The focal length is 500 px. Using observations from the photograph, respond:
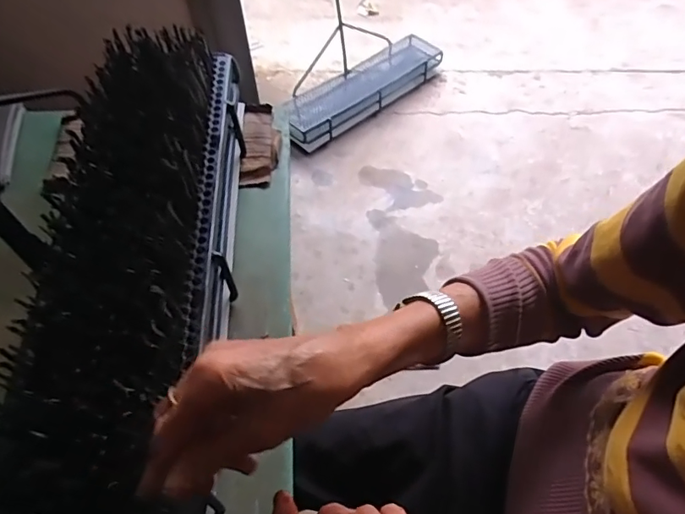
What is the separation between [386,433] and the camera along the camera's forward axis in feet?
1.727

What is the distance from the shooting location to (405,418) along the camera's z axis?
1.742 ft

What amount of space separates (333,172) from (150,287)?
3.923 ft

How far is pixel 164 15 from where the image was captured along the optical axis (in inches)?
56.22

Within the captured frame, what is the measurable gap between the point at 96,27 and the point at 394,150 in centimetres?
84.9

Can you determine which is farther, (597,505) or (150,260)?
(150,260)

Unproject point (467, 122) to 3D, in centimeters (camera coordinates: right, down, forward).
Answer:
(43.2, -45.2, 174.0)

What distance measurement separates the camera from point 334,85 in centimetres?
173.7

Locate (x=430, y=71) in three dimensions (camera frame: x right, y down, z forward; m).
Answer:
(0.328, -0.658, 1.874)

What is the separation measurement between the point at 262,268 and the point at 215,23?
3.538ft

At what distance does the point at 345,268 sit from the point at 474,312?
3.173ft

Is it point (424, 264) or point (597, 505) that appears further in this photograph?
point (424, 264)

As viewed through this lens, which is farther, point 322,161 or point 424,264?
point 322,161

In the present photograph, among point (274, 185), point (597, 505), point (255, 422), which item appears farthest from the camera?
point (274, 185)

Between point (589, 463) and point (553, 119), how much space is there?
65.21 inches

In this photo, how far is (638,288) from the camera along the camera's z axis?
1.028 ft

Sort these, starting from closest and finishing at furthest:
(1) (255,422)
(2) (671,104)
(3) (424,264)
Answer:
(1) (255,422) → (3) (424,264) → (2) (671,104)

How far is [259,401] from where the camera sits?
0.906 feet

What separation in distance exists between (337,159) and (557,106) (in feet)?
2.771

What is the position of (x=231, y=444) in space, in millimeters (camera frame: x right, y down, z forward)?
(-61, 106, 280)

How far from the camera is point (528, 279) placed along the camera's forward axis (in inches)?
15.08

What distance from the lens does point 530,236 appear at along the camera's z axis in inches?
54.72

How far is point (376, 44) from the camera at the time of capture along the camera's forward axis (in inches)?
74.76
